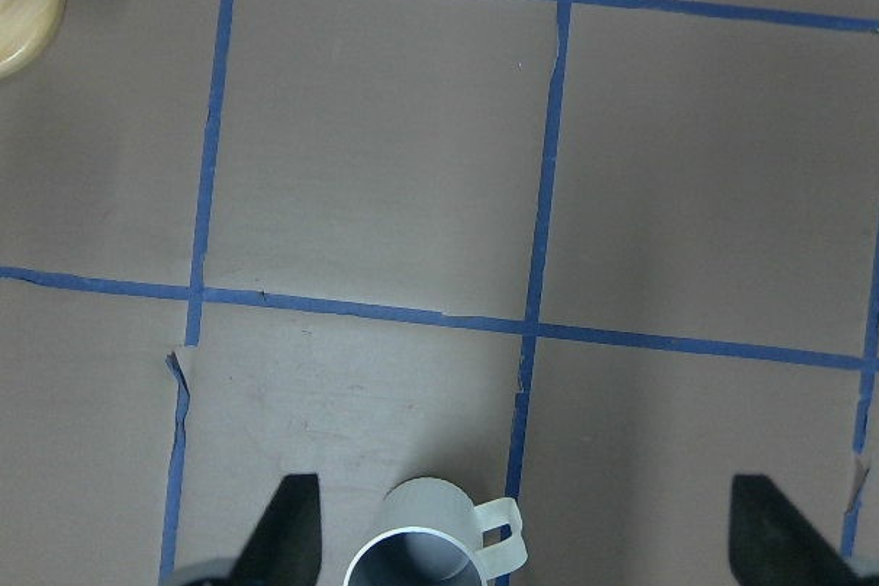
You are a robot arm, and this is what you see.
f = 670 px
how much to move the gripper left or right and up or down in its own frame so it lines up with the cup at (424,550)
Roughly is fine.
Left: 4 centimeters, down: 19 centimeters.
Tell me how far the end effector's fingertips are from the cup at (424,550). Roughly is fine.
36 centimeters.
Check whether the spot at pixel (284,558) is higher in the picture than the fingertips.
No.
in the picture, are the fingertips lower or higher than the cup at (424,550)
Higher.
